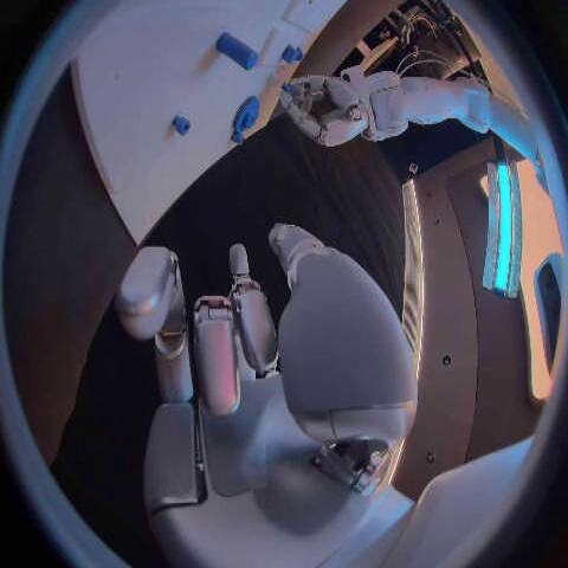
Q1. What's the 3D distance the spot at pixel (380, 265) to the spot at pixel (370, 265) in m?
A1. 0.22 meters

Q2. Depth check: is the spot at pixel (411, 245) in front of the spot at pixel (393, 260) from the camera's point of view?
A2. no

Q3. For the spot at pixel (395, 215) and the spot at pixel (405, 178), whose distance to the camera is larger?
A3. the spot at pixel (405, 178)

